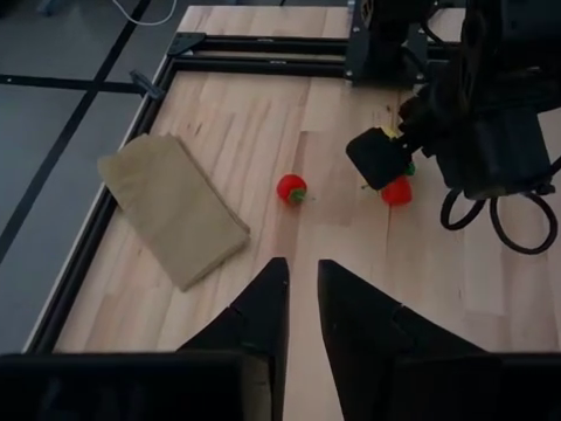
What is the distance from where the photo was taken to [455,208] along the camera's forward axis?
1.667 ft

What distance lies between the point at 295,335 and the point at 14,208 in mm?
1739

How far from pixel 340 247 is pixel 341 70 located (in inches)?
12.73

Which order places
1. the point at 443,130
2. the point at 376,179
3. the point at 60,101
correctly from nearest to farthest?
the point at 443,130 < the point at 376,179 < the point at 60,101

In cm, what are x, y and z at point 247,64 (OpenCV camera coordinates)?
(-5.9, -25.8, 67.0)

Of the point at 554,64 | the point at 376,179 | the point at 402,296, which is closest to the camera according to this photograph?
the point at 554,64

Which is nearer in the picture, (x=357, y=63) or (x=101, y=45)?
(x=357, y=63)

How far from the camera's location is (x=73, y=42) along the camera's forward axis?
2.24 m

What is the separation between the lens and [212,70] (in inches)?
27.08

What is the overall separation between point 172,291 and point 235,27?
53.4cm

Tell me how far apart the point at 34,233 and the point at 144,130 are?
4.277 feet

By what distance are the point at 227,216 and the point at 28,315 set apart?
133.0cm

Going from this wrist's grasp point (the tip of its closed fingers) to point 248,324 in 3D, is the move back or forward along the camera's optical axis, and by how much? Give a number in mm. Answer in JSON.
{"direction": "back", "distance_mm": 44}

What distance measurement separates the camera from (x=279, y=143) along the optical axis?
0.59 m

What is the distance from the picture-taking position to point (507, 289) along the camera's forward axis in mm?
446

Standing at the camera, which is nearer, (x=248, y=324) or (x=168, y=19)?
(x=248, y=324)

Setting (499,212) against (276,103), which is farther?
(276,103)

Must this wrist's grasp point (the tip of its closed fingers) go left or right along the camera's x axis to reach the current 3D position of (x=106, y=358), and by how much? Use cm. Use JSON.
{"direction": "left", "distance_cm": 2.2}

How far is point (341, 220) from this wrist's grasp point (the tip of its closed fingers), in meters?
0.40

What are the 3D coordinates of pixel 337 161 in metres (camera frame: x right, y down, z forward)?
(0.083, -0.071, 0.558)

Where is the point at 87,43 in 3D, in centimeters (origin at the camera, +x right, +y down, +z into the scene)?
(-116.1, -100.0, 222.5)

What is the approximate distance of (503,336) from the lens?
1.371 feet

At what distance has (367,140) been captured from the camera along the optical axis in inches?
15.99

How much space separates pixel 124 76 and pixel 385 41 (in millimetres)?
1849

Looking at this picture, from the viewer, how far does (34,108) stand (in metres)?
1.98

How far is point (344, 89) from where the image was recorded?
0.64 meters

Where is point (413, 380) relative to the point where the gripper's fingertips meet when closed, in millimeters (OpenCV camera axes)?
(12, 3, -58)
